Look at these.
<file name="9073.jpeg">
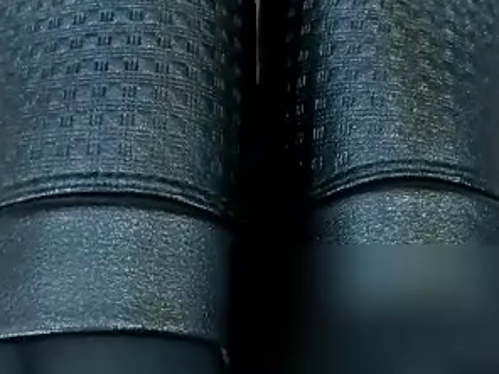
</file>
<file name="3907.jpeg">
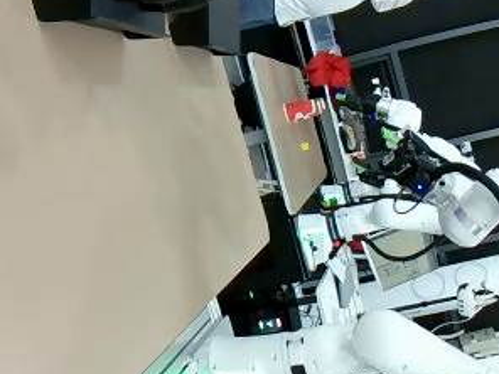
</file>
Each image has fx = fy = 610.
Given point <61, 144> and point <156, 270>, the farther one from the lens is point <156, 270>.
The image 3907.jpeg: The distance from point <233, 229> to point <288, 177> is 1.15 m.
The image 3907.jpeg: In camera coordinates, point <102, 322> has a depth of 0.58 m.
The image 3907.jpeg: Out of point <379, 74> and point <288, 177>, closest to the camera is point <288, 177>.
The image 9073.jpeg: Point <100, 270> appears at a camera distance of 0.10 m.
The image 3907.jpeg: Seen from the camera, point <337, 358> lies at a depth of 1.06 m.
